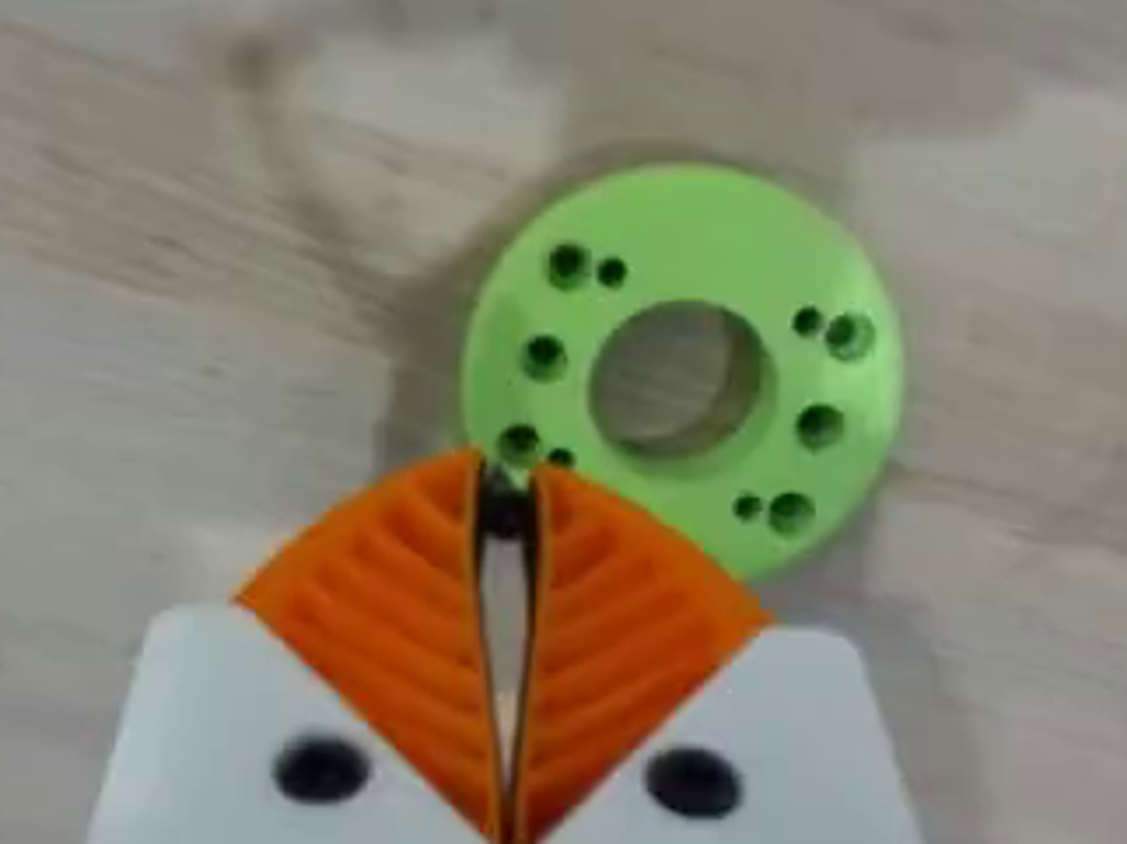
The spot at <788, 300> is 1.8 cm above the table.
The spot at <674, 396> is 0.0 cm above the table.
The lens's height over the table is 26.8 cm.
